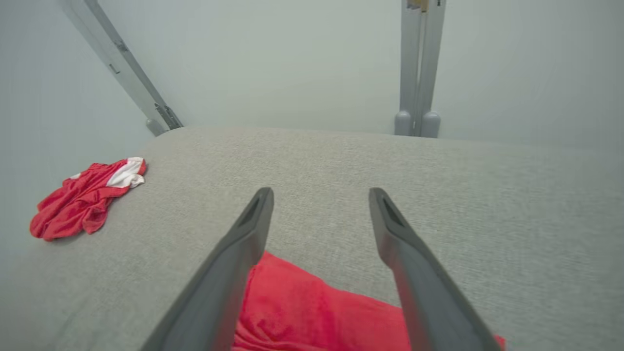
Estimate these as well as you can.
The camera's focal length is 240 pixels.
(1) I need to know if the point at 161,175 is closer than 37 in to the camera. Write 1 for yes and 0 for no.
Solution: 1
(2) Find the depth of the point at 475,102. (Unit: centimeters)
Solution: About 52.5 cm from the camera.
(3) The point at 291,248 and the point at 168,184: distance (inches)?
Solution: Around 10.1 in.
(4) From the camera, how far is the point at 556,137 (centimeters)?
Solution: Maybe 50.0 cm.
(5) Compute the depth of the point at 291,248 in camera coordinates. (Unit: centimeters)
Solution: It's roughly 25.2 cm from the lens.
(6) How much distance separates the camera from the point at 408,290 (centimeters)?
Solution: The depth is 6.8 cm.
